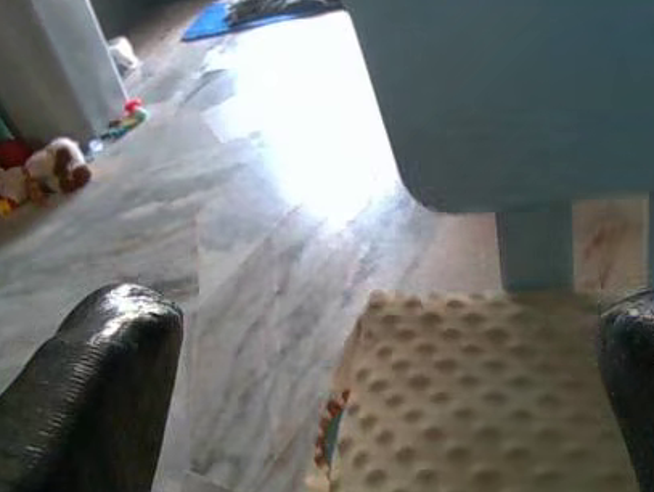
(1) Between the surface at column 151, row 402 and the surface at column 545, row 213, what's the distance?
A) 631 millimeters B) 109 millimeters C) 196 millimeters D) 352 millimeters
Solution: D) 352 millimeters
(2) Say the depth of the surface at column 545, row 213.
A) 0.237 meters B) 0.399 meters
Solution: B) 0.399 meters
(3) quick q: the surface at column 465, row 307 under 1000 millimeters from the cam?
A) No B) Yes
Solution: B) Yes
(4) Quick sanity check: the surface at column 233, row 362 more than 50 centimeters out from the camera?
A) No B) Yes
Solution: B) Yes
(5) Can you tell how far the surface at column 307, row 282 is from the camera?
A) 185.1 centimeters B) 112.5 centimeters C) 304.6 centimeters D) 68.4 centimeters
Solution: B) 112.5 centimeters
